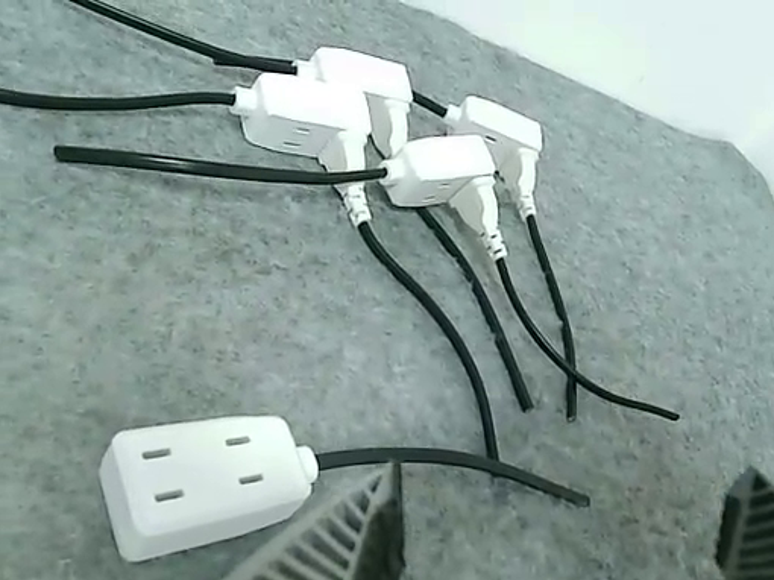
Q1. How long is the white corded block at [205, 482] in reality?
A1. 57 mm

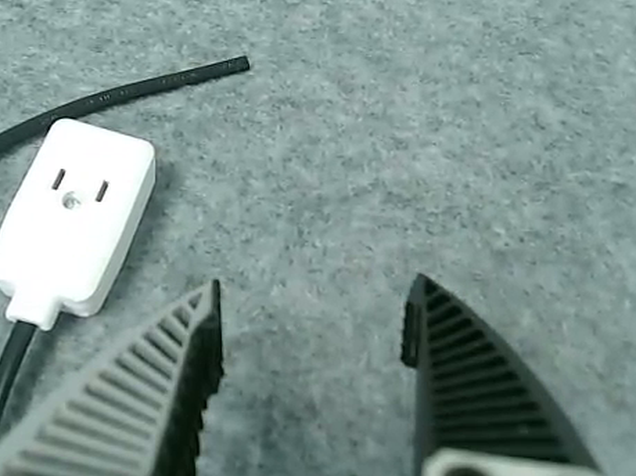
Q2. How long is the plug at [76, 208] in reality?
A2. 54 mm

